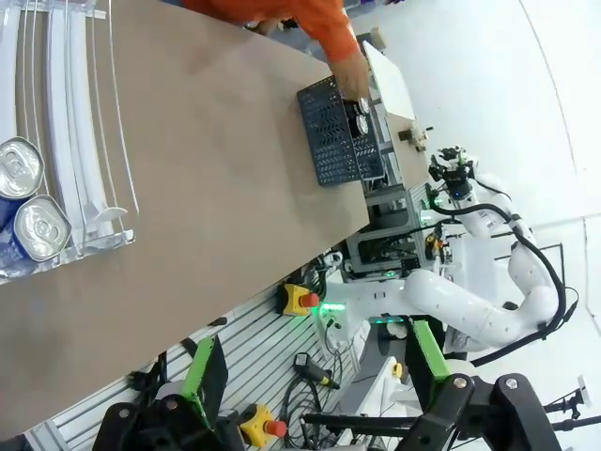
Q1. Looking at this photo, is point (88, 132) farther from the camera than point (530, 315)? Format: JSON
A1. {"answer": false}

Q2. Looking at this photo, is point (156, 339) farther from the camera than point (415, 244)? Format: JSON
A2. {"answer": false}

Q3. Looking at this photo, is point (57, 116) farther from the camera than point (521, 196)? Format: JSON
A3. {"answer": false}

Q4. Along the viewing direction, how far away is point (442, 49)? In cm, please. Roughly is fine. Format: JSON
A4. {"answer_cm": 407}

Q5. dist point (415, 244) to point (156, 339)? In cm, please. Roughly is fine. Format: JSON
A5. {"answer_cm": 260}

